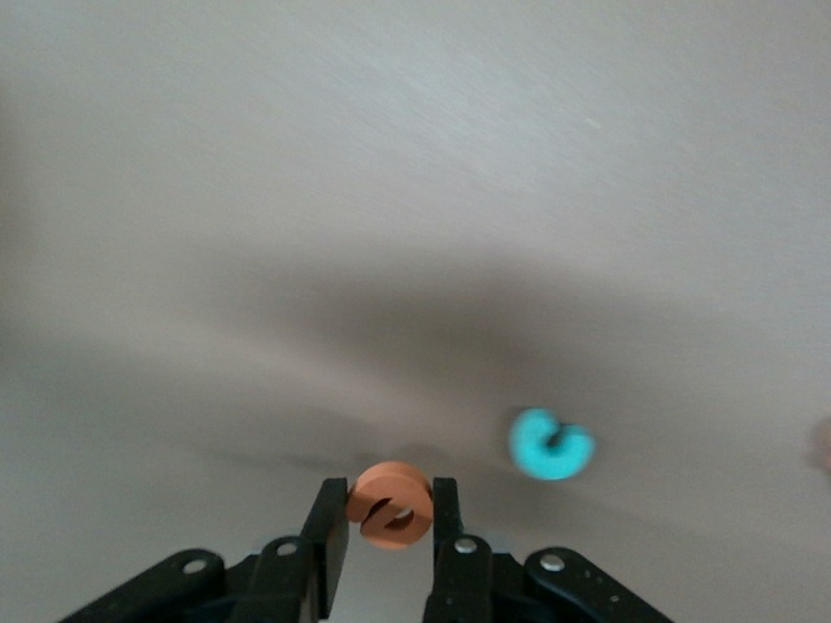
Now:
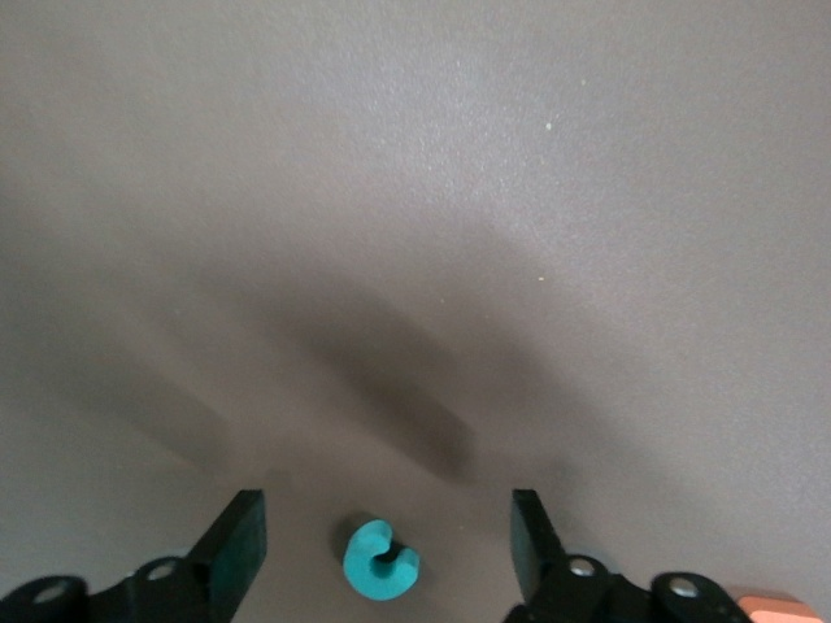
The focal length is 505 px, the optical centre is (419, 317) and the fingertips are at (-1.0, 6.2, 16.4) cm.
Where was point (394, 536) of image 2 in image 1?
[557, 418]
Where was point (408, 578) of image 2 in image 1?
[584, 449]
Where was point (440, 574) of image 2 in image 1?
[613, 438]
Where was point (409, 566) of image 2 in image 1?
[581, 438]
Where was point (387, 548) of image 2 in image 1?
[553, 429]
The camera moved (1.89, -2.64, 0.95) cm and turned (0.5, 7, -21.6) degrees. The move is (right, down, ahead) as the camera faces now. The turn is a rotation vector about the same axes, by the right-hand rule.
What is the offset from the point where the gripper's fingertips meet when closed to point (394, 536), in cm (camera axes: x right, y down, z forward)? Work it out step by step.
In image 1: (557, 418)
Lens distortion: small
Without the rotation = (557, 418) rotated by (-0.5, -7, 21.6) degrees = (448, 452)
Shift in y = 452 − 536 = -84 px
Pixels from centre = 452 − 317 = 135 px
Depth = (focal length × move down − pixels from centre × move ahead) / shift = (505 × (-2.64) − 135 × 0.95) / (-84) = (-1333.2 − 128.25) / (-84) = -1461.45 / (-84) = 17.4 cm
Right of the camera = (x − centre x) × depth / focal length = (394 − 419) × 17.4 / 505 = -0.9 cm
Down from the camera = (y − centre y) × depth / focal length = (536 − 317) × 17.4 / 505 = 7.5 cm
From the fingertips = (right, down, depth) − fingertips = (-0.9, 7.5, 17.4) − (-1.0, 6.2, 16.4) = (0.1, 1.3, 1.0) cm
Between the fingers? maybe
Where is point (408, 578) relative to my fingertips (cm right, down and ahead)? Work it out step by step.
In image 1: (584, 449)
Lens distortion: small
Without the rotation = (584, 449) rotated by (-0.5, -7, 21.6) degrees = (461, 489)
Shift in y = 489 − 578 = -89 px
Pixels from centre = 489 − 317 = 172 px
Depth = (focal length × move down − pixels from centre × move ahead) / shift = (505 × (-2.64) − 172 × 0.95) / (-89) = (-1333.2 − 163.4) / (-89) = -1496.6 / (-89) = 16.8 cm
Right of the camera = (x − centre x) × depth / focal length = (408 − 419) × 16.8 / 505 = -0.4 cm
Down from the camera = (y − centre y) × depth / focal length = (578 − 317) × 16.8 / 505 = 8.7 cm
From the fingertips = (right, down, depth) − fingertips = (-0.4, 8.7, 16.8) − (-1.0, 6.2, 16.4) = (0.6, 2.5, 0.4) cm
Between the fingers? no
